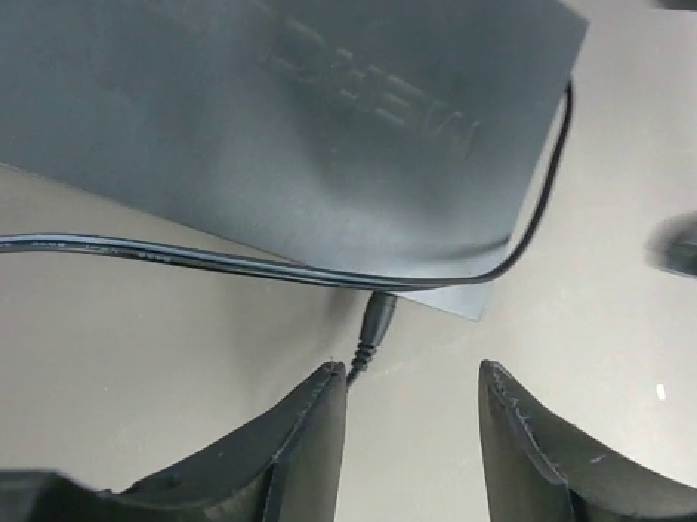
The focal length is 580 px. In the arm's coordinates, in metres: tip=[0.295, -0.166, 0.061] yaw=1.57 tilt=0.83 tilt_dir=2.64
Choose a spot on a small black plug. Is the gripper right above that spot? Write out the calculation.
Small black plug: pixel (378, 324)
Where the gripper would land: (346, 339)
Offset right in the image ≈ 0.009 m
Offset up in the image ≈ 0.005 m
Image right, in the arm's axes = (cos(yaw), sin(yaw)) = (cos(1.57), sin(1.57)) = (0.001, 1.000)
Image up, in the arm's axes = (-sin(yaw), cos(yaw)) = (-1.000, 0.001)
Move = offset right × image right + offset up × image up = 0.009 × (0.001, 1.000) + 0.005 × (-1.000, 0.001) = (-0.005, 0.009) m
Goal = tip + move = (0.295, -0.166) + (-0.005, 0.009) = (0.290, -0.157) m
Distance to move = √((-0.005)² + 0.009²) = 0.010 m
Lined up (within 0.02 m)? 0.010 < 0.02, so yes
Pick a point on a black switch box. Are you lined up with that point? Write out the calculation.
Black switch box: pixel (252, 95)
Where the gripper would land: (346, 339)
Offset right in the image ≈ -0.029 m
Offset up in the image ≈ 0.074 m
Image right, in the arm's axes = (cos(yaw), sin(yaw)) = (cos(1.57), sin(1.57)) = (0.001, 1.000)
Image up, in the arm's axes = (-sin(yaw), cos(yaw)) = (-1.000, 0.001)
Move = offset right × image right + offset up × image up = -0.029 × (0.001, 1.000) + 0.074 × (-1.000, 0.001) = (-0.074, -0.029) m
Goal = tip + move = (0.295, -0.166) + (-0.074, -0.029) = (0.221, -0.195) m
Distance to move = √((-0.074)² + (-0.029)²) = 0.079 m
Lined up (within 0.02 m)? 0.079 ≥ 0.02, so no
